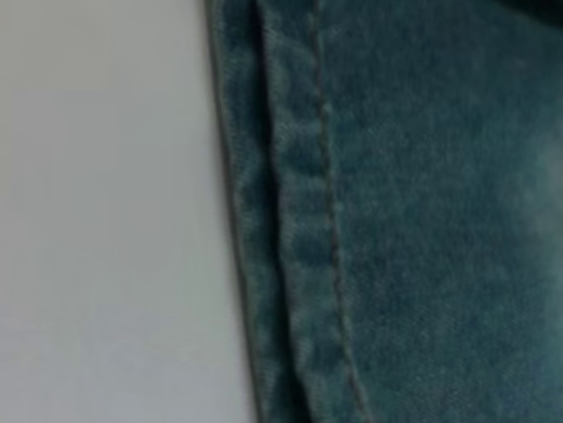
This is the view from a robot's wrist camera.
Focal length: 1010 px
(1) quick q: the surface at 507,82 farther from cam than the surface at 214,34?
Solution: yes
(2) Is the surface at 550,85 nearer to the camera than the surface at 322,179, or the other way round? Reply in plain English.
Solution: That's the surface at 322,179.
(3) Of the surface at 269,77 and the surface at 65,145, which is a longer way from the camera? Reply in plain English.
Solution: The surface at 269,77 is further.
